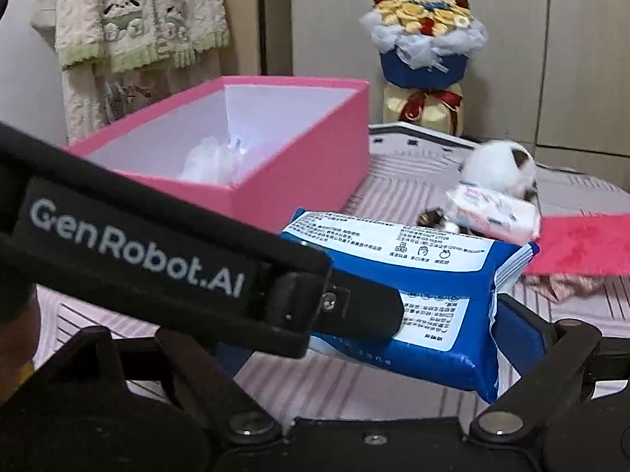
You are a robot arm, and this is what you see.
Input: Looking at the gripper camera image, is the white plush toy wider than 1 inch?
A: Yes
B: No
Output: A: Yes
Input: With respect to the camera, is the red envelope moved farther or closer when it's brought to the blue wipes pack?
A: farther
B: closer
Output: B: closer
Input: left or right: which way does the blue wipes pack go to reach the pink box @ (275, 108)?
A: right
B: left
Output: B: left
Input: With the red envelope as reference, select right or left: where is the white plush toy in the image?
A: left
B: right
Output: A: left
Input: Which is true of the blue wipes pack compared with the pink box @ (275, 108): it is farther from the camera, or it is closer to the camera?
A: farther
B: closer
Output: B: closer
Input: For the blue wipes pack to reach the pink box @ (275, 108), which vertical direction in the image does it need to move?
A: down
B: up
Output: B: up
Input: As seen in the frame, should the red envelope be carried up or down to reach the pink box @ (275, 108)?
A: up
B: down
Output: A: up
